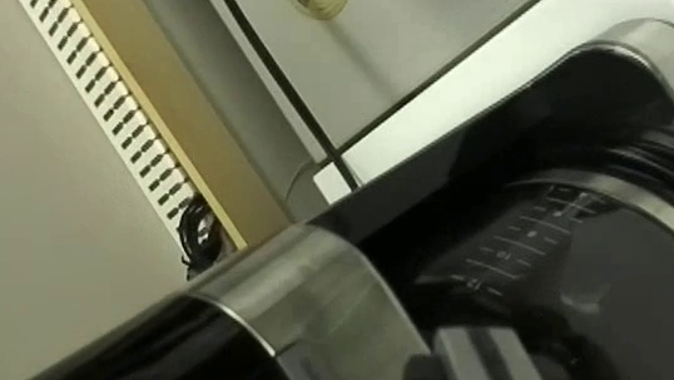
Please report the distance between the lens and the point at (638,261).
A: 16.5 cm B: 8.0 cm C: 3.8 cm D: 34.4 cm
D: 34.4 cm
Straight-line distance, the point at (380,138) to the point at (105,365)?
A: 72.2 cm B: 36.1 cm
B: 36.1 cm
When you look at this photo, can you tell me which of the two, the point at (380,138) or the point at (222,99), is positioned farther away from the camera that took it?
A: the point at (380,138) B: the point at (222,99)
B: the point at (222,99)
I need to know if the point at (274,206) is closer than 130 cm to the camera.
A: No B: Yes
B: Yes
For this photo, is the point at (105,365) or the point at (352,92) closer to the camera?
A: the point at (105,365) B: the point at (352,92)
A: the point at (105,365)
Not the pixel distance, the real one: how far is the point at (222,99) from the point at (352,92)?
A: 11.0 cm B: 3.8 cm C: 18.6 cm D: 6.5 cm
A: 11.0 cm
